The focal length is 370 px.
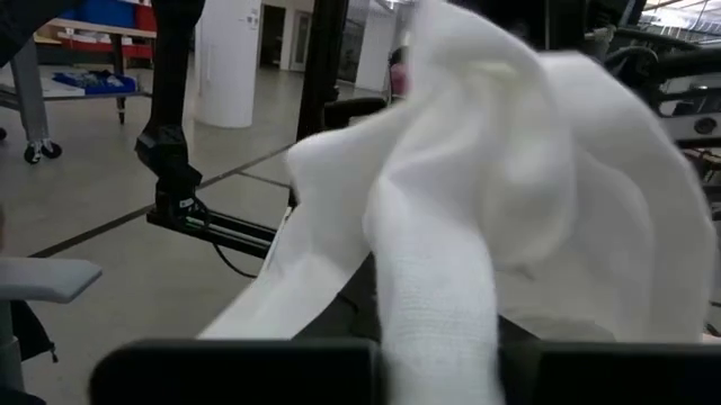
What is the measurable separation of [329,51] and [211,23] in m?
4.003

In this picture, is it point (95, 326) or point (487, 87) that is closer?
point (487, 87)

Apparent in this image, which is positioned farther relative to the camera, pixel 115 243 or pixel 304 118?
pixel 115 243

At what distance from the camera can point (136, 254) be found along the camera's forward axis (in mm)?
2109

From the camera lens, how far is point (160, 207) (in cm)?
65.6

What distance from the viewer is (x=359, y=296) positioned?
76mm

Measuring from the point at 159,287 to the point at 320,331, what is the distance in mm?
2142

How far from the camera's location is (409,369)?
2.27 inches

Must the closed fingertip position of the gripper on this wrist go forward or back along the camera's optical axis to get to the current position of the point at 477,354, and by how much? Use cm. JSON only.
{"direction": "back", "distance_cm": 5.3}

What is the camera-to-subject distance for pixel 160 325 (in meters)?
1.671

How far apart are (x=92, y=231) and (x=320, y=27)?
2.344 m

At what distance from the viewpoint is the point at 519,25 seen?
188 millimetres

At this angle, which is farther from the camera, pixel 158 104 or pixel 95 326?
pixel 95 326

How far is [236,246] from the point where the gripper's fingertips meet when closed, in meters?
0.590

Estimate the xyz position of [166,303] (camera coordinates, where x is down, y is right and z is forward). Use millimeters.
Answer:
(488, -956, 1801)

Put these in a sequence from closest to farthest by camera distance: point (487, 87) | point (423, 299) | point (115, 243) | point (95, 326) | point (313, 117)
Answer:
point (423, 299), point (487, 87), point (313, 117), point (95, 326), point (115, 243)

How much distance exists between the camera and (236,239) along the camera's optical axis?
2.143ft

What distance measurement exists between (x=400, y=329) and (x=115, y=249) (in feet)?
8.216

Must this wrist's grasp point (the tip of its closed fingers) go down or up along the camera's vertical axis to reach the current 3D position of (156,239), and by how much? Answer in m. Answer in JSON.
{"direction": "down", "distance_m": 0.199}

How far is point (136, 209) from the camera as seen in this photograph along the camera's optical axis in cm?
249.0

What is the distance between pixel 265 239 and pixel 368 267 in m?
0.608

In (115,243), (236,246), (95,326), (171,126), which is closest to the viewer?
(171,126)

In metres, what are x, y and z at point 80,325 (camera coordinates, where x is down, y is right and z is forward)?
(0.528, -1.214, 1.580)

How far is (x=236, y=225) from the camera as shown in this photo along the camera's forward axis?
694mm

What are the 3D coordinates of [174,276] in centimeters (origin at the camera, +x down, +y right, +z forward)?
(39.3, -101.7, 199.8)

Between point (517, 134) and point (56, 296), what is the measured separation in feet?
2.369

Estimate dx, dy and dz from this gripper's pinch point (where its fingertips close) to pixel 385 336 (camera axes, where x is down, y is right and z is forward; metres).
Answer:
(0.004, -0.006, -0.048)
